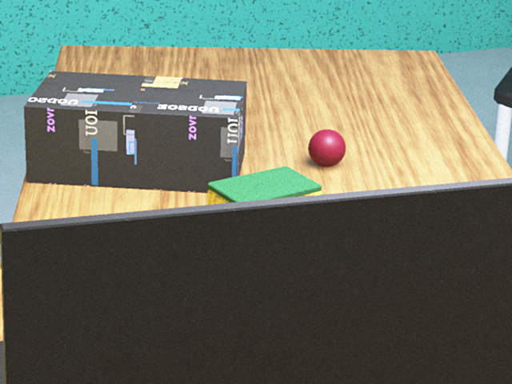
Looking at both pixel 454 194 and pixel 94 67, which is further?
pixel 94 67

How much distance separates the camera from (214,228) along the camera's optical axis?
0.705 m

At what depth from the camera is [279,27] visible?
4.225m

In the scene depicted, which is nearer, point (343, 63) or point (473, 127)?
point (473, 127)

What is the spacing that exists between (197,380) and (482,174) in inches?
27.05

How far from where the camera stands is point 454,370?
0.810 meters

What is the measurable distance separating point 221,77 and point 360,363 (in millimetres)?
910

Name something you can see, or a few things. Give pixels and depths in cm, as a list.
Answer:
- box (134, 131): 127.9 cm

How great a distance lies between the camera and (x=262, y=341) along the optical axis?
0.754 meters

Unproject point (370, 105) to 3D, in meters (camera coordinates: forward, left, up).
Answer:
(1.570, -0.137, 0.104)

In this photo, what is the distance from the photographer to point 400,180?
134.8cm

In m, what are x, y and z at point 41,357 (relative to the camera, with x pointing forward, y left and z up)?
(0.714, 0.118, -0.090)

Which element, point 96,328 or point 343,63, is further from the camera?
point 343,63

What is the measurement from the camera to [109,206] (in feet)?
4.136

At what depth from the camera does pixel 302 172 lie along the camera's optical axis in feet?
4.463

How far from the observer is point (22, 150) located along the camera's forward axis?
352.5 cm

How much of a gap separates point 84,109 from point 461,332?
58.5cm

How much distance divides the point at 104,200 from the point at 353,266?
0.568 metres
